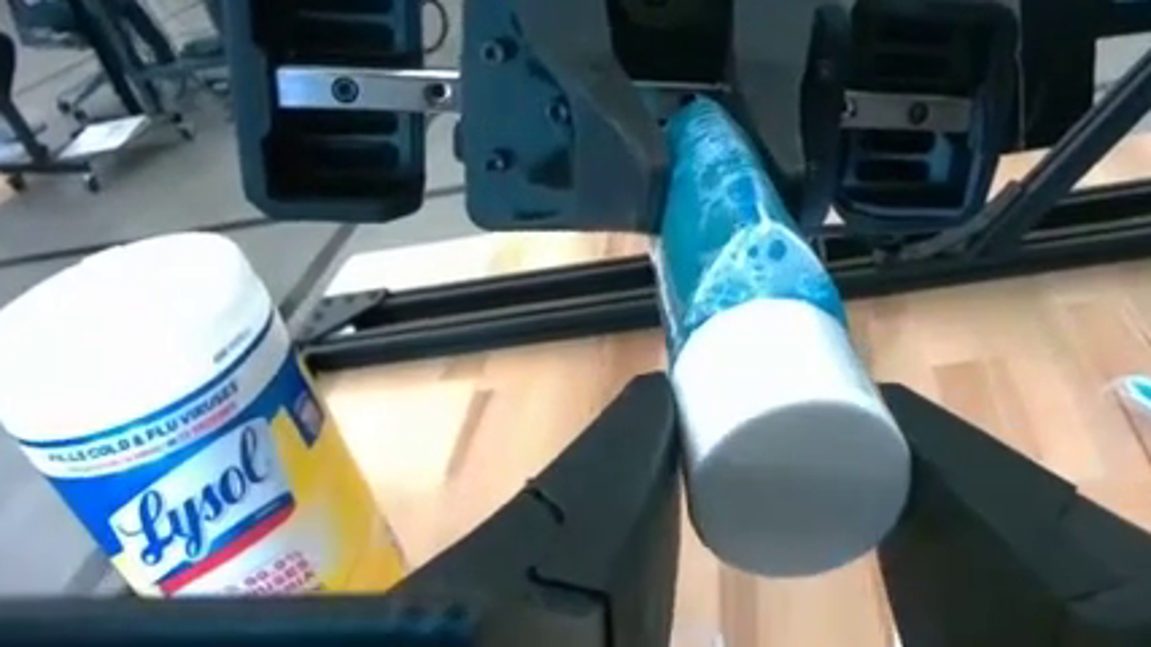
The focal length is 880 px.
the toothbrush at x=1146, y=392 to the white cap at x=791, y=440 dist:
0.489 m.
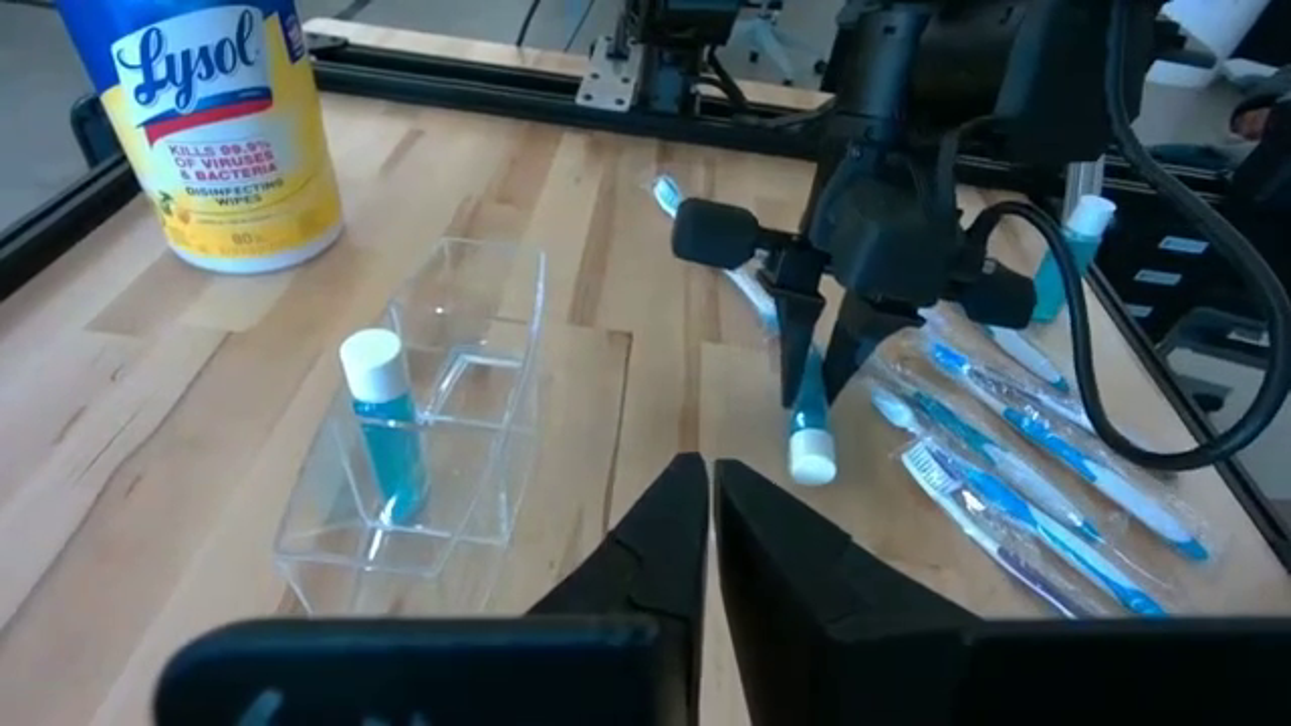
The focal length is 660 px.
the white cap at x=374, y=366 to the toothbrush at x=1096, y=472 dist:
0.392 m.
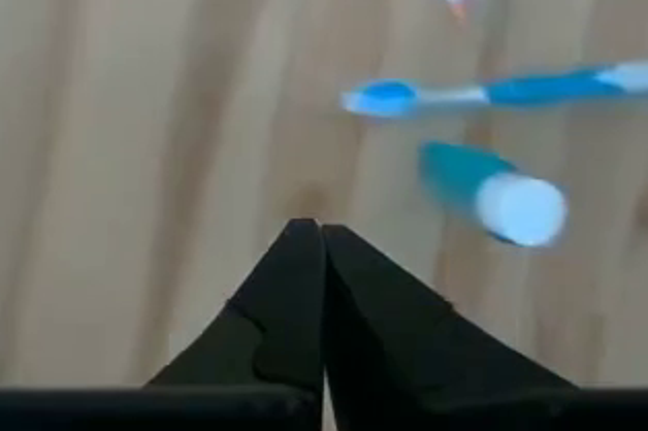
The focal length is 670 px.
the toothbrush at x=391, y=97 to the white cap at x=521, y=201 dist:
0.099 m.
